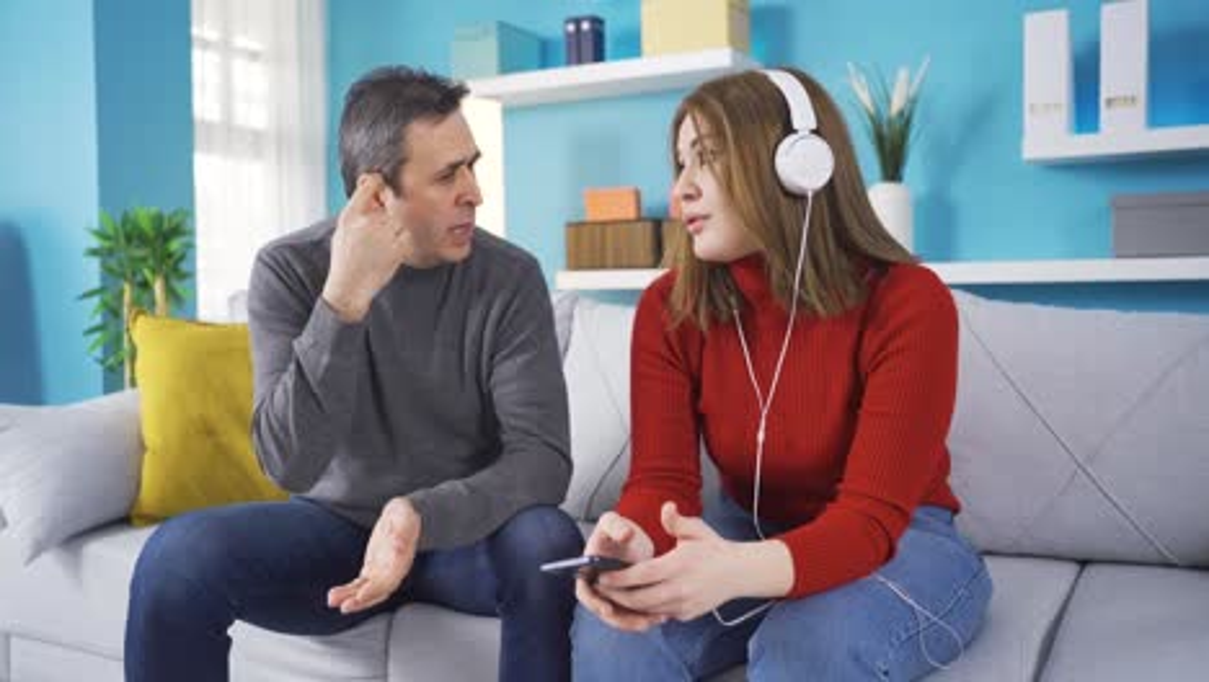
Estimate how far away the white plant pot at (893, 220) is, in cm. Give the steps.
Edges: (899, 182), (909, 251)
Actual size ≈ 20.2 cm
Size in pixels = √((909 - 899)² + (251 - 182)²) = 70 px
Focal length ≈ 1130 px
Distance from the camera = focal length · actual size / size in pixels = 1130 · 20.2 / 70 = 326.1 cm
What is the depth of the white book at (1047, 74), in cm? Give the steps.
Edges: (1046, 10), (1046, 139)
Actual size ≈ 35.1 cm
Size in pixels = 139 - 10 = 129 px
Distance from the camera = focal length · actual size / size in pixels = 1130 · 35.1 / 129 = 307.5 cm
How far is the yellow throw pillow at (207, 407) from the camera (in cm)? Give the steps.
Edges: (151, 314), (151, 524)
Actual size ≈ 35.1 cm
Size in pixels = 524 - 314 = 210 px
Distance from the camera = focal length · actual size / size in pixels = 1130 · 35.1 / 210 = 188.9 cm
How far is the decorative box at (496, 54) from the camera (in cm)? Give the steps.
Edges: (450, 56), (543, 42)
Actual size ≈ 32.5 cm
Size in pixels = √((543 - 450)² + (56 - 42)²) = 94 px
Distance from the camera = focal length · actual size / size in pixels = 1130 · 32.5 / 94 = 390.7 cm
